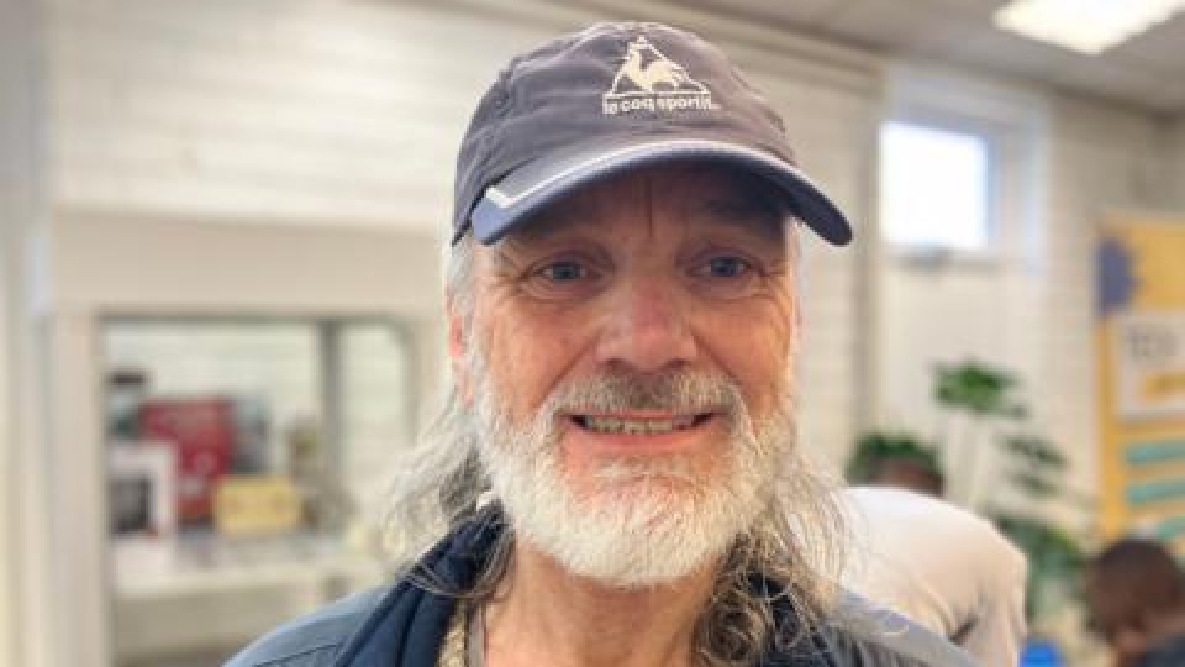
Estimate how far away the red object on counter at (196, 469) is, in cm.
225.0
